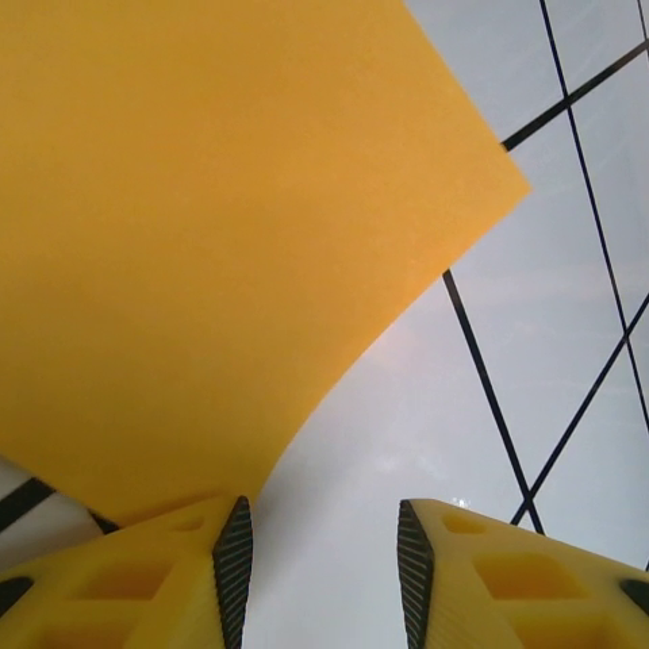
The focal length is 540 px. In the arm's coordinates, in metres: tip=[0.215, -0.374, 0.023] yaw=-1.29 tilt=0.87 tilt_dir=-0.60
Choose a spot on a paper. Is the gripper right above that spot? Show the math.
Paper: pixel (164, 210)
Where the gripper would land: (272, 504)
Error right in the picture ≈ -0.023 m
Error up in the picture ≈ 0.053 m
Picture right, in the arm's axes = (cos(yaw), sin(yaw)) = (cos(-1.29), sin(-1.29)) = (0.277, -0.961)
Picture up, in the arm's axes = (-sin(yaw), cos(yaw)) = (0.961, 0.277)
Move = error right * picture right + error up * picture up = -0.023 * (0.277, -0.961) + 0.053 * (0.961, 0.277) = (0.045, 0.037) m
New position = tip + move = (0.215, -0.374) + (0.045, 0.037) = (0.260, -0.337) m
Distance to move = sqrt(0.045^2 + 0.037^2) = 0.058 m
Lined up (within 0.02 m)? 0.058 >= 0.02, so no
